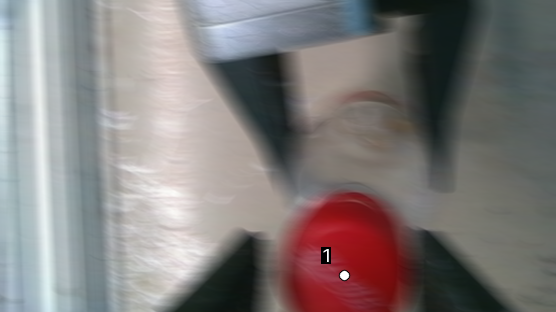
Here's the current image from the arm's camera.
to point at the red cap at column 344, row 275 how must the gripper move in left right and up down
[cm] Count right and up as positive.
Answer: (0.2, -0.8)
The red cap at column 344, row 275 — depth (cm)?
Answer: 9.8
